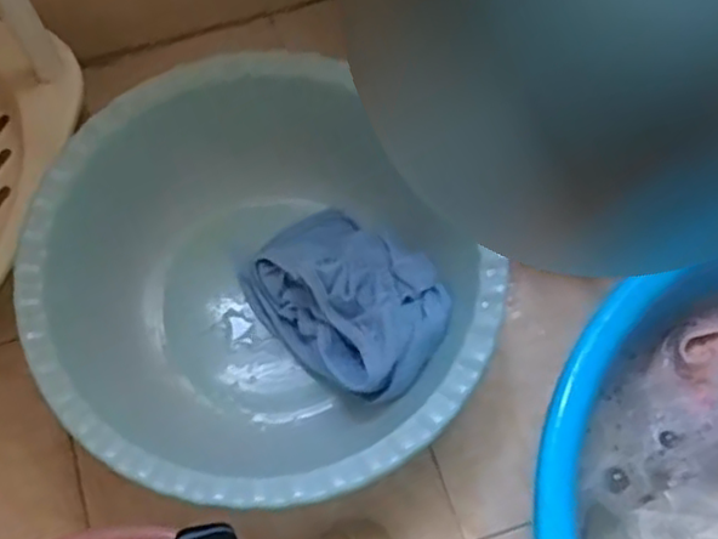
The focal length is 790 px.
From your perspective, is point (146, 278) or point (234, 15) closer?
point (146, 278)

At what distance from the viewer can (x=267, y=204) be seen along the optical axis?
74.0 centimetres

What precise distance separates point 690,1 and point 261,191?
417mm

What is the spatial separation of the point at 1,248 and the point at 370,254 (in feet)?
1.049

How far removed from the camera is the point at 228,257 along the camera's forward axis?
73.5cm

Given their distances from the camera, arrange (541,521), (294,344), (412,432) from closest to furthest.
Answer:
(541,521), (412,432), (294,344)

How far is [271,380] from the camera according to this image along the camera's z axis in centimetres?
70.7

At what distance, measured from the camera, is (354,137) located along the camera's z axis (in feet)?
2.438

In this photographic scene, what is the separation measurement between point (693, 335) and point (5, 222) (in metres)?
0.581

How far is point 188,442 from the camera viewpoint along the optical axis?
0.668m

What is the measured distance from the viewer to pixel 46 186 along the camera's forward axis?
641 millimetres

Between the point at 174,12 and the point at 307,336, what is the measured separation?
0.390 metres

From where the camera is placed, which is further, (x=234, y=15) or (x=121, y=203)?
(x=234, y=15)

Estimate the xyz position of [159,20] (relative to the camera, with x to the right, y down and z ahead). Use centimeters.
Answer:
(-21.3, -26.6, 83.8)

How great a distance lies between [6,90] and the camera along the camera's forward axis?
704 mm

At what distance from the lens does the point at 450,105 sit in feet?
2.782

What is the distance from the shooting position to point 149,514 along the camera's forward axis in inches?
26.60

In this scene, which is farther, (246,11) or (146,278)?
(246,11)

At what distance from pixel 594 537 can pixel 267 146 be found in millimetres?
426

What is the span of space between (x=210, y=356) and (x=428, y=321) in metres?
0.200

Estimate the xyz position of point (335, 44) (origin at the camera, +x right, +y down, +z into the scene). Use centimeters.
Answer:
(-2.6, -24.2, 84.9)

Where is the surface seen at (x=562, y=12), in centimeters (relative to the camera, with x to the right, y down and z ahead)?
(19.4, -24.5, 76.4)

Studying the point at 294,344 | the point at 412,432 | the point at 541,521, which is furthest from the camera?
the point at 294,344
